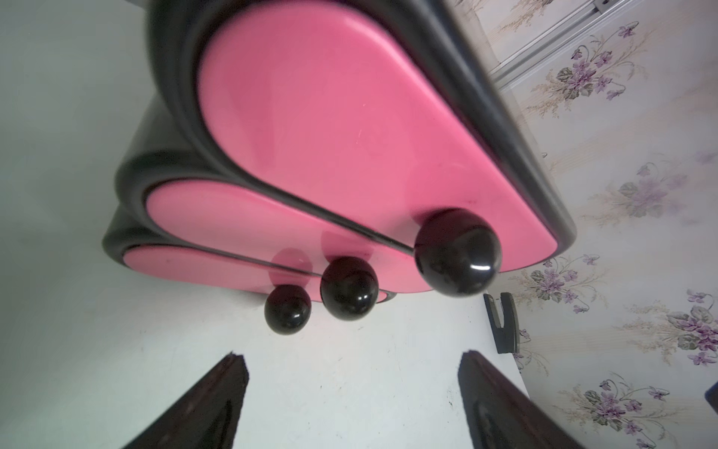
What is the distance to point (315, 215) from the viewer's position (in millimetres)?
87

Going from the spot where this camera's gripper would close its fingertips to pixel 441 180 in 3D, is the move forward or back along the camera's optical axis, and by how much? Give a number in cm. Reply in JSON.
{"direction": "back", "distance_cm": 2.4}

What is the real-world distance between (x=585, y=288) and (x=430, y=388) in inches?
16.97

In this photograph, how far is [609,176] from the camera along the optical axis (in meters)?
0.473

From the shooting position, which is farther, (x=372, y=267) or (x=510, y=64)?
(x=510, y=64)

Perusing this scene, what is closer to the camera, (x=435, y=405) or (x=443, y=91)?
(x=443, y=91)

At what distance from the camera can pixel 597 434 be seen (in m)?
0.503

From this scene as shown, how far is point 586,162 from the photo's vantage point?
0.491 metres

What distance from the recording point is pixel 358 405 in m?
0.220

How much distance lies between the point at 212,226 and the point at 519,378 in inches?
24.89

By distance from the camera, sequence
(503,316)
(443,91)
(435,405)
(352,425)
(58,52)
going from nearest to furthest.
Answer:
(443,91) < (58,52) < (352,425) < (435,405) < (503,316)

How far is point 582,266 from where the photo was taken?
1.655ft

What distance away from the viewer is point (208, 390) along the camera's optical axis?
0.072 m

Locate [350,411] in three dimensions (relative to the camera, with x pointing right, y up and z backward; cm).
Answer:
(-0.3, -15.1, -21.4)

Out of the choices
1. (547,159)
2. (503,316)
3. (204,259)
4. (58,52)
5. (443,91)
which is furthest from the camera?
(547,159)

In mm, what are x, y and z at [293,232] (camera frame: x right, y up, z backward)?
(-24, -4, -99)

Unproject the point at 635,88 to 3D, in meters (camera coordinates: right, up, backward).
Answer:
(0.498, 0.222, -0.445)

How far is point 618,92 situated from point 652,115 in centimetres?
6.4

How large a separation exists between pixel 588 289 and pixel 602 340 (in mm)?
93

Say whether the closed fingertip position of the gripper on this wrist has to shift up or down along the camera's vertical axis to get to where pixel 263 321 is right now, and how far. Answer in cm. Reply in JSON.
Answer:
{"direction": "down", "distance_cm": 1.9}

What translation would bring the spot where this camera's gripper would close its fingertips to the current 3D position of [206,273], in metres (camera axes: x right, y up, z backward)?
(-0.084, 0.023, -0.046)

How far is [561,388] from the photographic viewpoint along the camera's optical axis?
1.756 feet

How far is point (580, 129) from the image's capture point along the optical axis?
49.4 centimetres

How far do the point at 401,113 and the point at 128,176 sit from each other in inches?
3.20

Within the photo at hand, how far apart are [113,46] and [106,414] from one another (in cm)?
22.0

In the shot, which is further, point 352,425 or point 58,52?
point 352,425

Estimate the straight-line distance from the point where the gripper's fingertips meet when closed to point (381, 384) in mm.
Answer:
185
